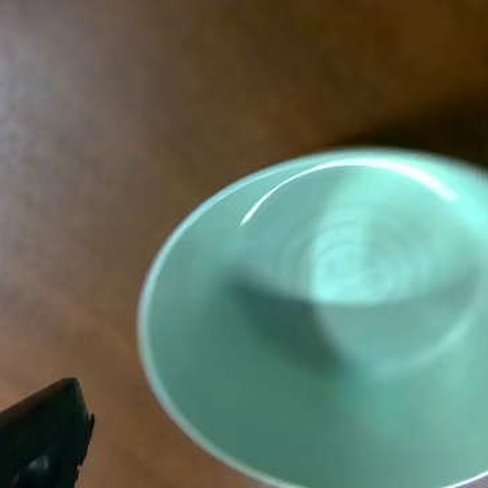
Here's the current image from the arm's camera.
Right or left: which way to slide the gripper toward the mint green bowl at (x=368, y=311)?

right

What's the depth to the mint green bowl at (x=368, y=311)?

about 16.7 cm

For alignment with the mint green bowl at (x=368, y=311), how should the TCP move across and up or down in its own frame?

2.5 cm to the right, then 2.4 cm down

